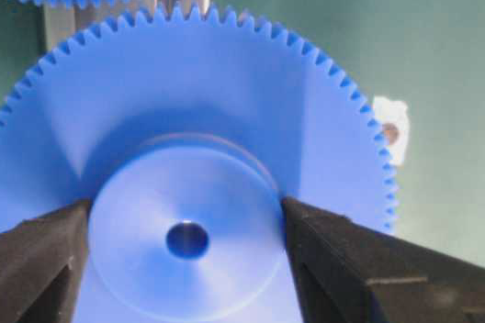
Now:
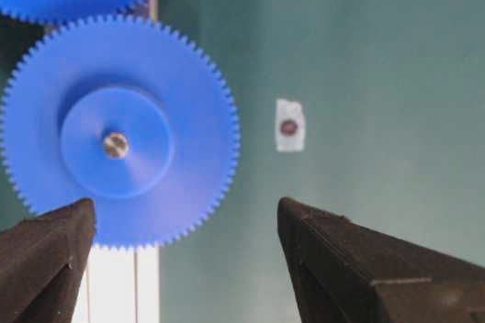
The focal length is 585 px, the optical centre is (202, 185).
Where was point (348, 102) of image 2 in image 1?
[472, 100]
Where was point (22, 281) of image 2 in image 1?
on the gripper
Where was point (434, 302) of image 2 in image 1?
on the gripper
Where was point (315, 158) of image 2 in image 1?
[418, 174]
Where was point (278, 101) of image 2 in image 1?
[376, 99]
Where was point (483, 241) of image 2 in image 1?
out of view
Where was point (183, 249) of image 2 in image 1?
hidden
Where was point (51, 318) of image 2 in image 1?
on the gripper
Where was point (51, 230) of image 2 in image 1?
on the gripper
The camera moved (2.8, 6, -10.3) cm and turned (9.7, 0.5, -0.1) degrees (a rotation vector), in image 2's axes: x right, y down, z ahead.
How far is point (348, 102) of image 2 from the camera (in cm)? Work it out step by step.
In image 1: (472, 100)
Lens distortion: small
Corrected for the turn = (472, 100) rotated by (-9.7, -0.5, 0.1) degrees = (463, 200)
Disparity in x = 463 - 348 = 115 px
Pixels from centre = 463 - 202 = 261 px
Depth = (focal length * move right - pixels from centre * move ahead) / disparity = (585 * 2.8 - 261 * (-10.3)) / 115 = (1638 - (-2688.3)) / 115 = 4326.3 / 115 = 37.6 cm
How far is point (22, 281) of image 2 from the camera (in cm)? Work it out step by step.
In image 1: it moves with the camera, so can't triangulate
Depth: about 11.3 cm
